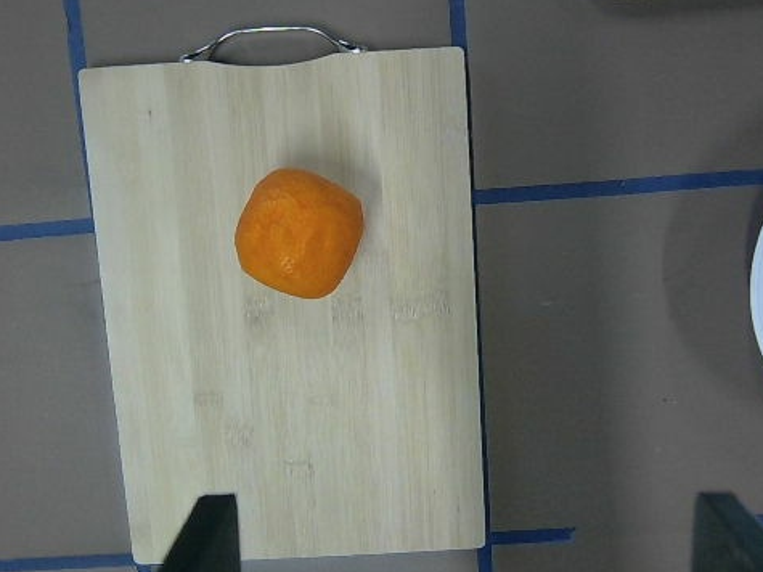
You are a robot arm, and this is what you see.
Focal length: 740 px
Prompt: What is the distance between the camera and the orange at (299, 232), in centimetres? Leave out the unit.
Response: 40.7

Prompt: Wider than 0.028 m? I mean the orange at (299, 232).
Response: Yep

